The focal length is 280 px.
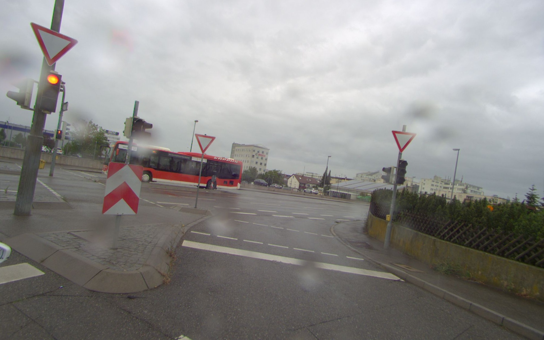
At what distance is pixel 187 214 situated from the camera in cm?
1021

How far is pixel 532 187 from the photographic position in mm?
32100

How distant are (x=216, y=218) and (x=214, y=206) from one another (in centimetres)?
401

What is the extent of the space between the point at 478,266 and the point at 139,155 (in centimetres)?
2465

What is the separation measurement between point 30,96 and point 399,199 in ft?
38.0

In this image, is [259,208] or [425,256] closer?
[425,256]

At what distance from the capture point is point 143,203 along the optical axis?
169 inches

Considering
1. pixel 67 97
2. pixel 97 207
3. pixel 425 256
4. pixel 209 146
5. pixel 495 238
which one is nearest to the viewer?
pixel 67 97

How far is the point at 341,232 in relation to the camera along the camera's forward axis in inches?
511

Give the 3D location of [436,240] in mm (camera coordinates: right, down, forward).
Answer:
(4605, 1704, 7873)

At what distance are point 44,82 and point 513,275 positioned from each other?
35.6ft

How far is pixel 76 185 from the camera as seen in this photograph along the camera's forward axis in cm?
386

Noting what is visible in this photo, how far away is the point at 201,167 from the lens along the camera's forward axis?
2802 centimetres

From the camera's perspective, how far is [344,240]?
1080cm

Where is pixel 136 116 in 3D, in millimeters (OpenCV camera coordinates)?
(-4056, -1735, 8287)

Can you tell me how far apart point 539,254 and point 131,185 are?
26.2 ft

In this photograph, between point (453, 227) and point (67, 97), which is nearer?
point (67, 97)

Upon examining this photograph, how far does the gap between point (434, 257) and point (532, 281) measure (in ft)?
7.52

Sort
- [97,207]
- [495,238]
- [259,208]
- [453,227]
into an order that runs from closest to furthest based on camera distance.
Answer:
[495,238], [453,227], [97,207], [259,208]

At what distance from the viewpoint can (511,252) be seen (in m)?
6.50

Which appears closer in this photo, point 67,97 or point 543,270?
point 543,270

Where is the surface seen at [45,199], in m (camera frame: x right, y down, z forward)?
(-6.52, 0.60, 8.00)

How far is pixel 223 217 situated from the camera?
11256 mm
